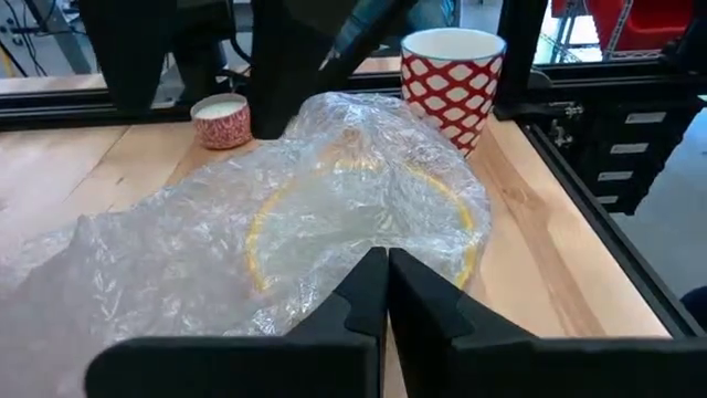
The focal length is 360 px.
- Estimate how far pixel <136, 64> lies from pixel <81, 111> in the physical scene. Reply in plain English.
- About 40.8 centimetres.
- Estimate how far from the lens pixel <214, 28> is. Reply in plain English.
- I'd estimate 39.3 centimetres.
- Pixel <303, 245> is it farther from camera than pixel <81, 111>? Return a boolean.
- False
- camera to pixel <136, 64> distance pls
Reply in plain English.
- Looks like 12.7 centimetres.
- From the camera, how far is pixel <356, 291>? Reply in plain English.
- 7.5 centimetres or so.
